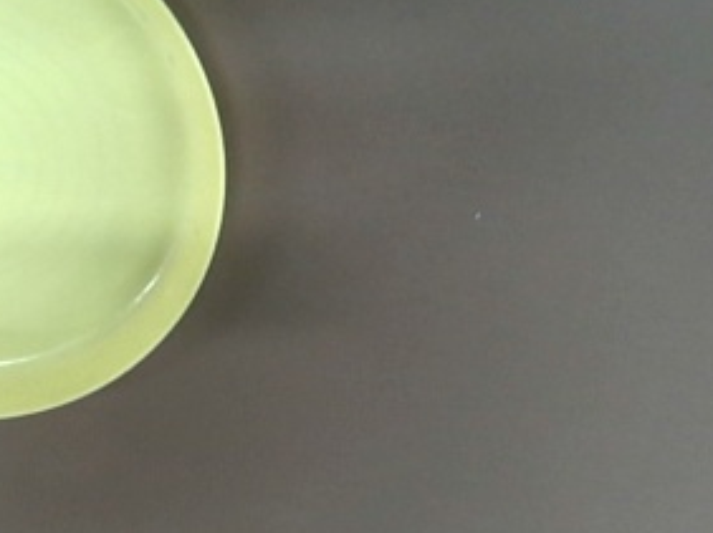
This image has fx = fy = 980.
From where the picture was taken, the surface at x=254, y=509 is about 394 millimeters away.
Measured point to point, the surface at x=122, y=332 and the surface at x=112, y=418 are 43 millimeters apart.
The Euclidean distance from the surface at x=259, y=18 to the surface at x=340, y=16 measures 26 millimeters.
